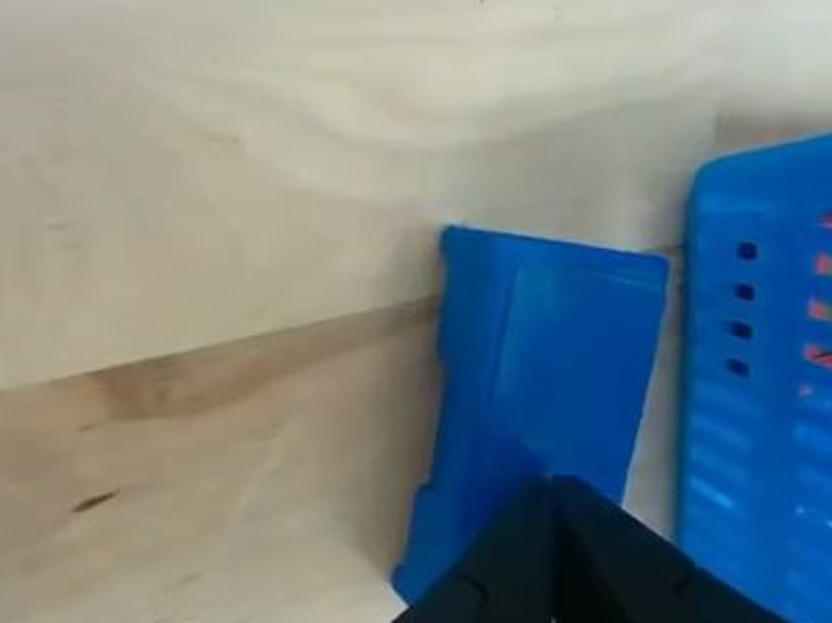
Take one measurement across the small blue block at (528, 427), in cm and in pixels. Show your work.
Actual size: about 3.0 cm
Edges: (440, 415), (632, 442)
Size in the image = sqrt((632 - 440)^2 + (442 - 415)^2) = 194 px
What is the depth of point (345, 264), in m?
0.092
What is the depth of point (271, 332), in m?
0.089
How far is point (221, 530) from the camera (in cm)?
9.3
